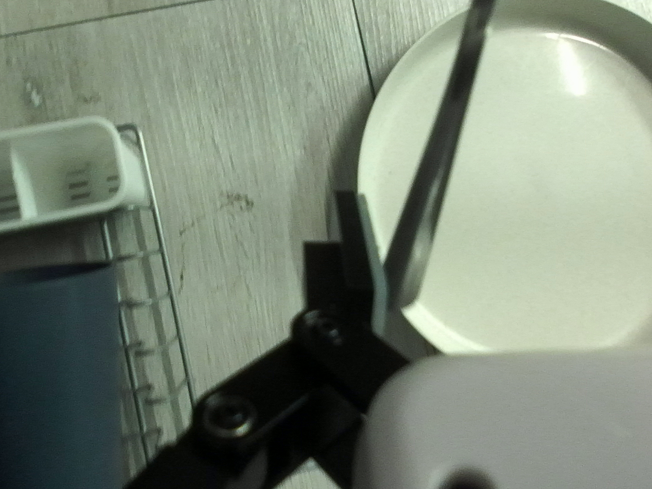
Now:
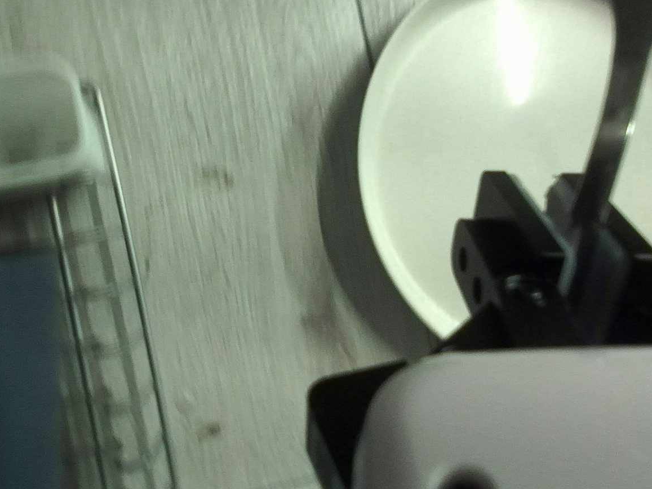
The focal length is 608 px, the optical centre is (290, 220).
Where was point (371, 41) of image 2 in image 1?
[373, 77]
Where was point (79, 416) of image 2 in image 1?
[125, 398]
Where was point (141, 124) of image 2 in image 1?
[176, 155]
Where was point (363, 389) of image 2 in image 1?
on the gripper
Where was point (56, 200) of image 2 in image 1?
[107, 223]
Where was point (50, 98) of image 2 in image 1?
[99, 147]
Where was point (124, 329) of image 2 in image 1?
[162, 332]
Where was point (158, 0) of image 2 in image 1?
[190, 49]
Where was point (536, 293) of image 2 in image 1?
on the gripper
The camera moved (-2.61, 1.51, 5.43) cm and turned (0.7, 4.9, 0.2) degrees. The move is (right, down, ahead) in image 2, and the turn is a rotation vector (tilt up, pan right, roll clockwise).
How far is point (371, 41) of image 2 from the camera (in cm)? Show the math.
Same point in image 1: (373, 77)
Lens distortion: small
Without the rotation = (373, 77) rotated by (-0.7, -4.9, -0.2) degrees = (320, 86)
Shift in x = 320 - 371 = -51 px
Pixels from centre = 320 - 290 = 30 px
Depth = (focal length * move right - pixels from centre * move ahead) / shift = (608 * (-2.61) - 30 * 5.43) / (-51) = (-1586.88 - 162.9) / (-51) = -1749.78 / (-51) = 34.3 cm
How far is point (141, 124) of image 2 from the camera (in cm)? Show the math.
Same point in image 1: (176, 155)
Lens distortion: small
Without the rotation = (176, 155) rotated by (-0.7, -4.9, -0.2) degrees = (121, 162)
Shift in y = 162 - 124 = 38 px
Pixels from centre = 162 - 220 = -58 px
Depth = (focal length * move down - pixels from centre * move ahead) / shift = (608 * 1.51 - (-58) * 5.43) / 38 = (918.08 - (-314.94)) / 38 = 1233.02 / 38 = 32.4 cm
